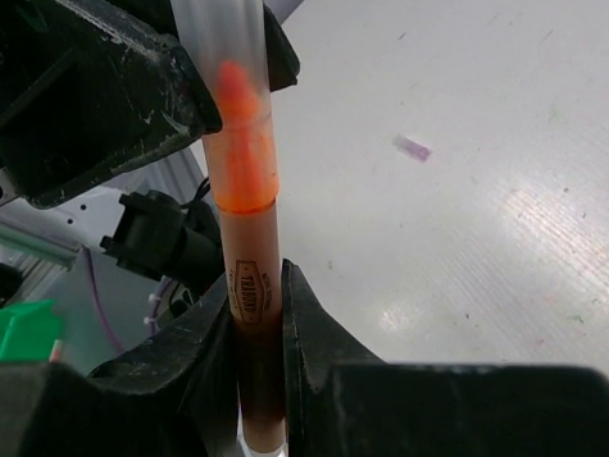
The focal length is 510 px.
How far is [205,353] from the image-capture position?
8.4cm

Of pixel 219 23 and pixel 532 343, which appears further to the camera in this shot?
pixel 532 343

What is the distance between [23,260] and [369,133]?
78.7 centimetres

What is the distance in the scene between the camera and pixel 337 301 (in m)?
0.497

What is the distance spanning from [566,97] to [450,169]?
0.112m

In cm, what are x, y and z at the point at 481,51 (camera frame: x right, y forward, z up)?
(17.7, 50.5, 17.8)

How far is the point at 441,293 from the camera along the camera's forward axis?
43.5cm

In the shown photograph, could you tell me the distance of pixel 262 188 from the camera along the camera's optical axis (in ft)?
0.287

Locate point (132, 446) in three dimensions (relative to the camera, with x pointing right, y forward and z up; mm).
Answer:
(-18, 51, -22)

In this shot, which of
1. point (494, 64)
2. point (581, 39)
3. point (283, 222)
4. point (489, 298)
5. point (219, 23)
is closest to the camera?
point (219, 23)

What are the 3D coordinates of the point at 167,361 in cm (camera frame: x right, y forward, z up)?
(-2.1, 7.8, -2.1)

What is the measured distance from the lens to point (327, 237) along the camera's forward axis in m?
0.535

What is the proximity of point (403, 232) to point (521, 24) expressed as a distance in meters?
0.233

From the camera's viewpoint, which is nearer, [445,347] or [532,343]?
[532,343]

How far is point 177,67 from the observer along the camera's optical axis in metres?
0.072

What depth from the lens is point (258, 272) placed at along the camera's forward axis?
97 millimetres

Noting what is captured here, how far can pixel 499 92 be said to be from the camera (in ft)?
1.557

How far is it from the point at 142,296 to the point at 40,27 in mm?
629

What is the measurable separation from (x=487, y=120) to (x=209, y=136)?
44.0cm

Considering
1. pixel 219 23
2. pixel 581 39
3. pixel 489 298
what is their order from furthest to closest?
1. pixel 581 39
2. pixel 489 298
3. pixel 219 23

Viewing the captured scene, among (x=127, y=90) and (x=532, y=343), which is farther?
(x=532, y=343)

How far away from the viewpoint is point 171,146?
3.28 inches

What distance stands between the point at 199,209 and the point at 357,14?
1.079 ft
